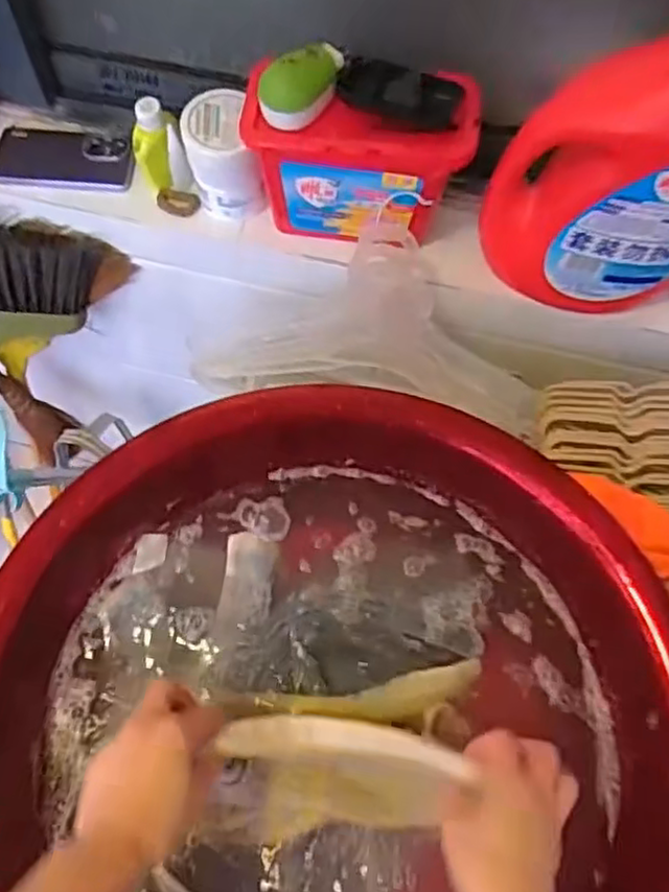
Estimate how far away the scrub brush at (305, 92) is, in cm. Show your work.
Edges: (301, 48), (301, 130)
Real size parallel to the image plane ≈ 7.4 cm
Size in pixels = 130 - 48 = 82 px
Focal length ≈ 710 px
Distance = focal length × real size / size in pixels = 710 × 7.4 / 82 = 64.1 cm
